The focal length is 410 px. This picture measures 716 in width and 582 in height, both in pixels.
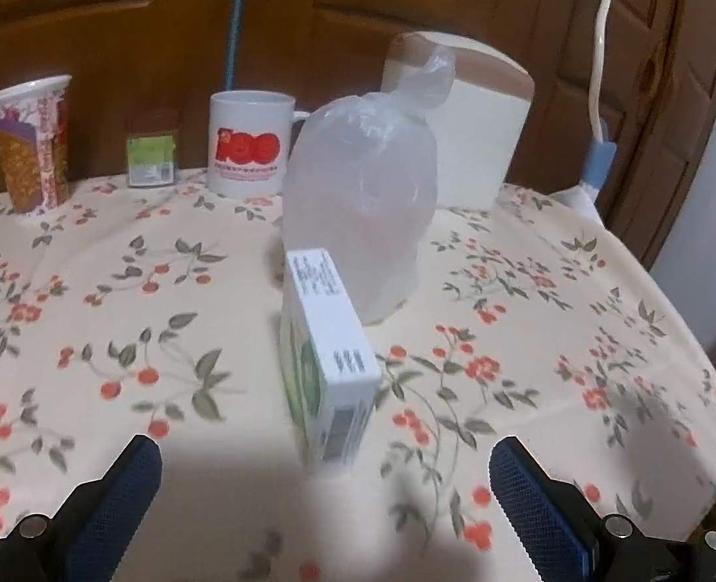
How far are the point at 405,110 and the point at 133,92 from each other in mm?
321

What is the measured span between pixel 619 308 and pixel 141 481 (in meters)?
0.44

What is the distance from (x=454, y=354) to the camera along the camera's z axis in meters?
0.25

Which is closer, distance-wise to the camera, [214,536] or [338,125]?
[214,536]

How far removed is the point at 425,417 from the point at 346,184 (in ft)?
0.42

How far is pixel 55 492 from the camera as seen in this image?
123 millimetres

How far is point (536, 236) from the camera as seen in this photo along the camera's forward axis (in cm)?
45.6

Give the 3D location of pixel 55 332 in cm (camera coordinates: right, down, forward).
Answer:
(-18.3, 2.0, 19.5)

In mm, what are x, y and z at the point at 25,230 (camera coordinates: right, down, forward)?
(-300, -66, 275)

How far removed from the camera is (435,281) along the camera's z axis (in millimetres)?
319

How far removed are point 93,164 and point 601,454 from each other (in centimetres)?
53.7

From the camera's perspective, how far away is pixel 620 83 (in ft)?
1.84

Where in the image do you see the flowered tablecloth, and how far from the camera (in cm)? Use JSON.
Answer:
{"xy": [33, 331], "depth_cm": 19.1}

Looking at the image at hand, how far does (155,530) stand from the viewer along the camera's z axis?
0.13 meters

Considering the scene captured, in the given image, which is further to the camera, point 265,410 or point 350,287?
point 350,287

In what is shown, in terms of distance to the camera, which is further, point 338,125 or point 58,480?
point 338,125

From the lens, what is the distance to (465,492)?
0.565 ft

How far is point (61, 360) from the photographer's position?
7.11 inches
